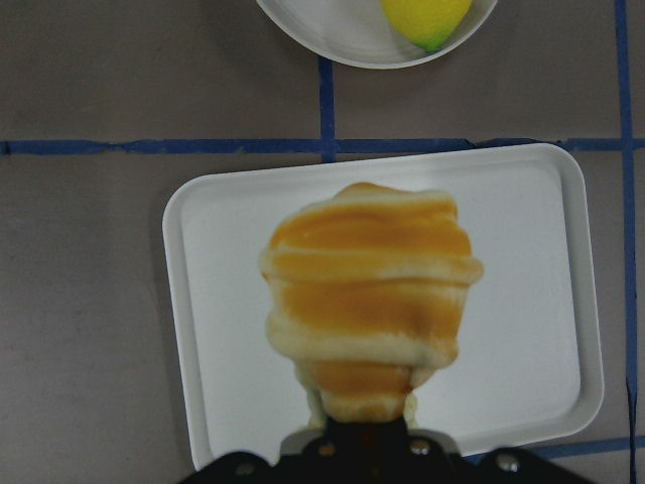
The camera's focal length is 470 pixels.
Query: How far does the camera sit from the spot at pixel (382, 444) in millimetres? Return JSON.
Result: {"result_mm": 119}
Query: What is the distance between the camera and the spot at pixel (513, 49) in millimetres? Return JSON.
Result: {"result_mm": 349}
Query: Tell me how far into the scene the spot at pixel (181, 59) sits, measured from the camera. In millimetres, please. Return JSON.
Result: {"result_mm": 317}
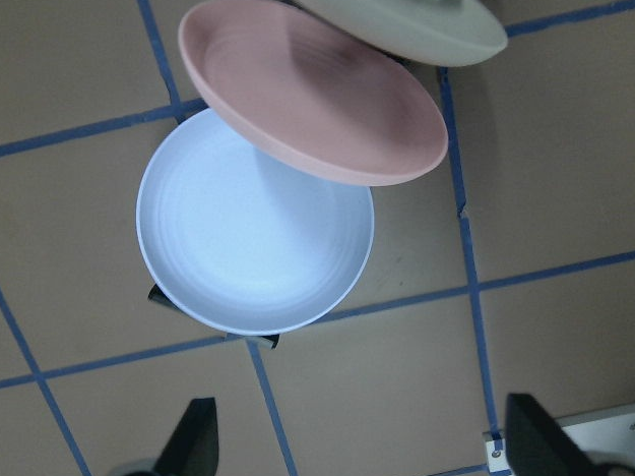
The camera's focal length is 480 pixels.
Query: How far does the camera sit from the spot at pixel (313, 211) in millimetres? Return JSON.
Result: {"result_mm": 450}
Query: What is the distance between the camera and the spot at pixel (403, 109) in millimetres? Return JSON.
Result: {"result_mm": 375}
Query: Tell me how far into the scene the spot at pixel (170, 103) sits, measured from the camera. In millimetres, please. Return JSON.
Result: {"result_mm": 435}
